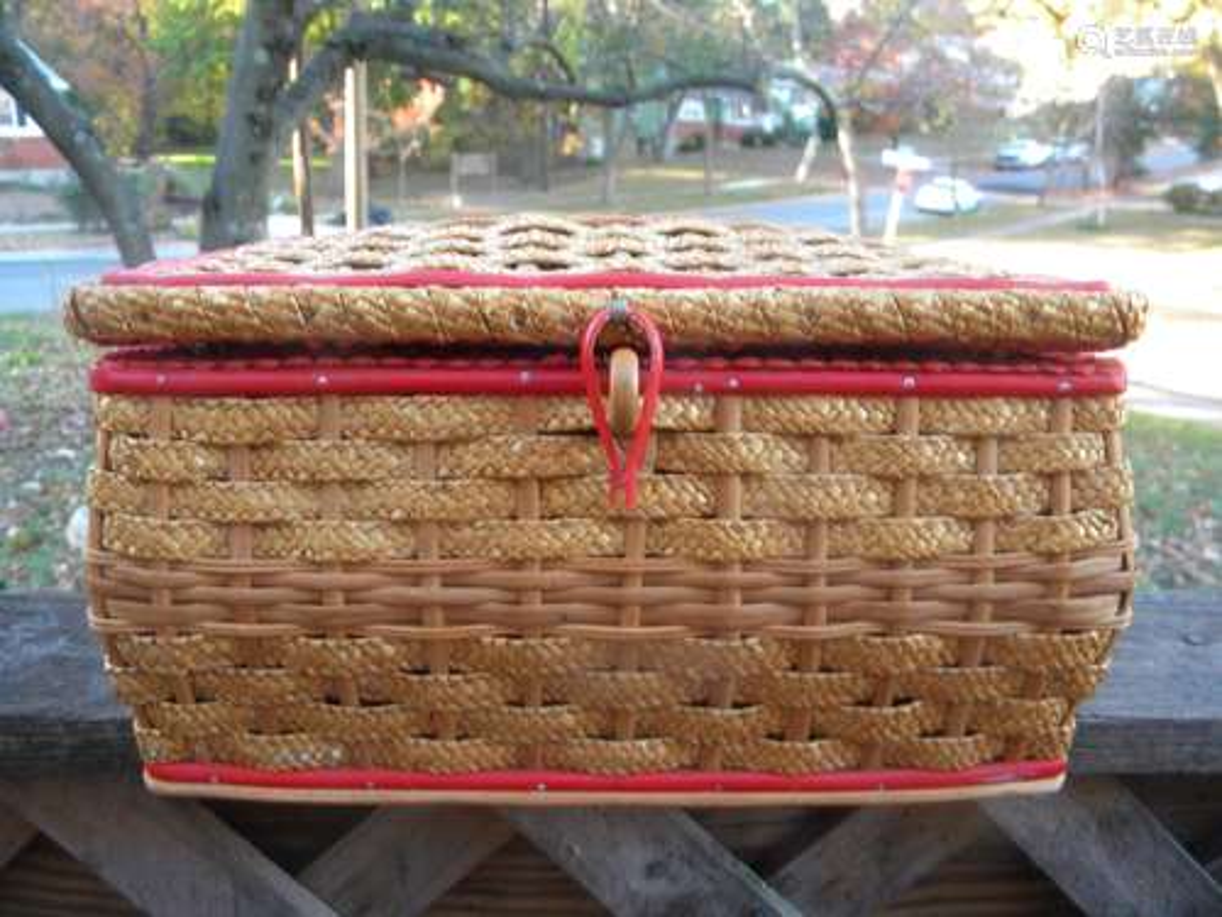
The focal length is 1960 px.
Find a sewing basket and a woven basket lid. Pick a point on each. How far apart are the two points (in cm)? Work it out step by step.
Sewing basket: pixel (602, 517), depth ≈ 54.5 cm
Woven basket lid: pixel (595, 275), depth ≈ 54.4 cm
Difference in the image plane ≈ 6.7 cm
Depth difference = 54.5 - 54.4 = 0.1 cm
Total distance = √(difference in the image plane² + depth difference²) = √(6.7² + 0.1²) = 6.7 cm
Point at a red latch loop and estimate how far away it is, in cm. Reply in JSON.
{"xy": [648, 399], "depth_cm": 52.4}
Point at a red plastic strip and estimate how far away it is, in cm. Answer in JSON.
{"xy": [568, 380], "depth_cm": 53.7}
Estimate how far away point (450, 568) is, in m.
0.55
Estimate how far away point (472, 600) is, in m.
0.55
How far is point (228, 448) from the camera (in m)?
0.54
